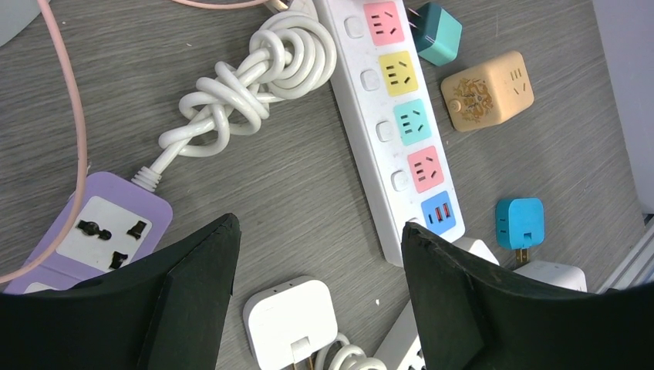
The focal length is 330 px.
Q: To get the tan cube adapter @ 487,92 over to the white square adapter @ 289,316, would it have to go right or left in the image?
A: left
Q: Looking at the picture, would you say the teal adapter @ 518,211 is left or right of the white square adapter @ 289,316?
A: right
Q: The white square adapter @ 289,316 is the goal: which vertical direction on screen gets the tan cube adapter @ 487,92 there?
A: down
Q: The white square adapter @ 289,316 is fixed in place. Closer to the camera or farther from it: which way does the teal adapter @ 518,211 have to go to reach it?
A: closer
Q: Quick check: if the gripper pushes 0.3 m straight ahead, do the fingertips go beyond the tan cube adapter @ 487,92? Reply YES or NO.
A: YES
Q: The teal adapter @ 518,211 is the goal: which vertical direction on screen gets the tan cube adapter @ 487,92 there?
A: down
